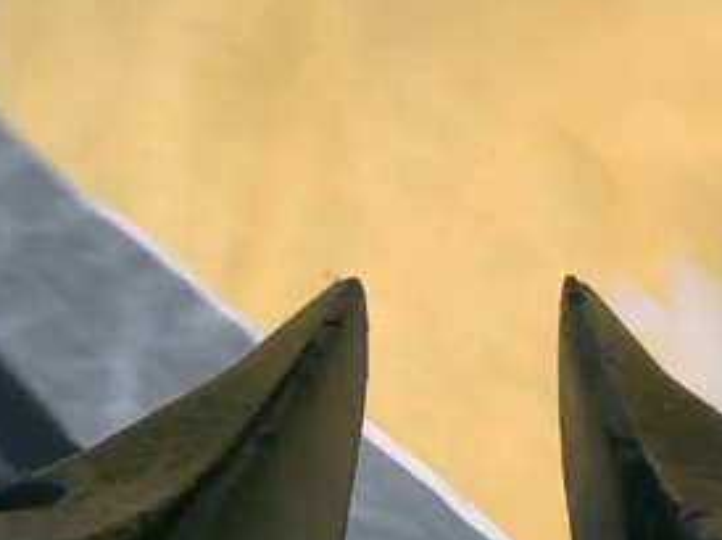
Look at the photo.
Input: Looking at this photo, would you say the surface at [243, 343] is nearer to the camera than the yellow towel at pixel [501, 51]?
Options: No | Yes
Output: No
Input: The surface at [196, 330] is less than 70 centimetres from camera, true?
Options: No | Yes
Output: Yes
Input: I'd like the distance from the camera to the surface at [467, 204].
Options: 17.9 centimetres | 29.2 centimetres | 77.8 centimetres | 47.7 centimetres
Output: 29.2 centimetres
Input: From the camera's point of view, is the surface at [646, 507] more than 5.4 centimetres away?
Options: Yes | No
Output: Yes
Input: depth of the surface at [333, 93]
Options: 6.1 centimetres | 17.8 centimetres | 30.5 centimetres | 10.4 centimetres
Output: 30.5 centimetres
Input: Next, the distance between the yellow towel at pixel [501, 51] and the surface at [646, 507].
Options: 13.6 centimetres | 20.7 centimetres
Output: 20.7 centimetres
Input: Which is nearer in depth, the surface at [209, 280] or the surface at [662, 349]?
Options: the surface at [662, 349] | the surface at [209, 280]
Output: the surface at [662, 349]
